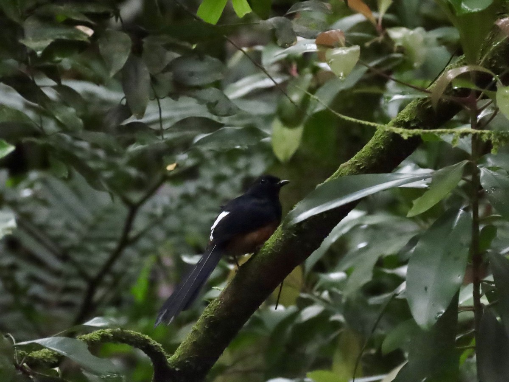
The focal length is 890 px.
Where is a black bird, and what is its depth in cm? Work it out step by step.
Pixel: (230, 239)
Opposite edges: (156, 325), (281, 180)
Apparent size = sqrt((281 - 156)**2 + (325 - 180)**2) = 191 px
Real size ~ 23.7 cm
Distance from the camera = focal length * real size / apparent size = 890 * 23.7 / 191 = 110.4 cm
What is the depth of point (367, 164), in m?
0.850
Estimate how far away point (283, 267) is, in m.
0.856
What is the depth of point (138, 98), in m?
0.912
